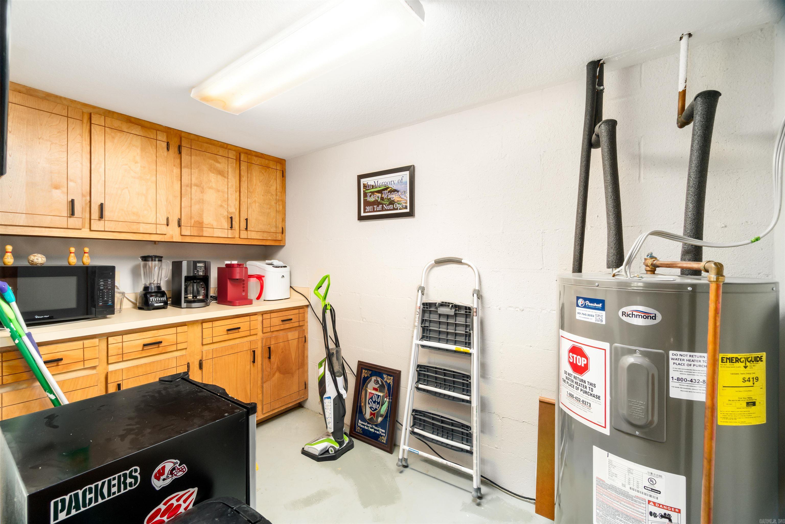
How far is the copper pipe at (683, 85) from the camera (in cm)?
131.4
